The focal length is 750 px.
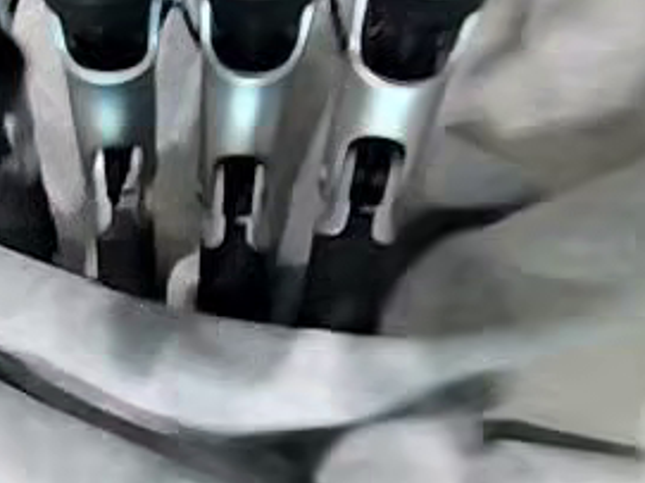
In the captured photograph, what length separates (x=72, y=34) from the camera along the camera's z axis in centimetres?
11.0

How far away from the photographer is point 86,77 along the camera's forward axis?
11.4cm

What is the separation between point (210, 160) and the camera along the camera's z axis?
12.9 cm

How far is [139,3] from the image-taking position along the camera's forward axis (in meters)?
0.10

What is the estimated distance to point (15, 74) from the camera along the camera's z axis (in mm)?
60
